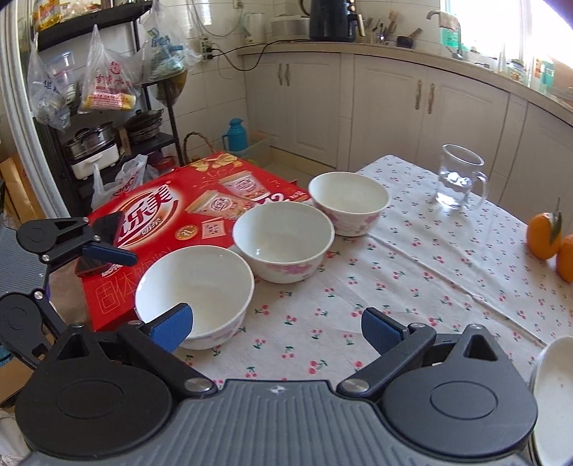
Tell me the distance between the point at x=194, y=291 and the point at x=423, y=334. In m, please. 0.232
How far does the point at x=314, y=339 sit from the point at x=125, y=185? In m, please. 0.971
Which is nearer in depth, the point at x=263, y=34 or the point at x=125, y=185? point at x=125, y=185
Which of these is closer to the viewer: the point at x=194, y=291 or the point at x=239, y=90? point at x=194, y=291
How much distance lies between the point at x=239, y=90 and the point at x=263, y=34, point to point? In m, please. 0.437
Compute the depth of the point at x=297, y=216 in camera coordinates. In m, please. 0.322
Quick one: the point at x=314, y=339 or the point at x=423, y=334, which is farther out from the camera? point at x=314, y=339
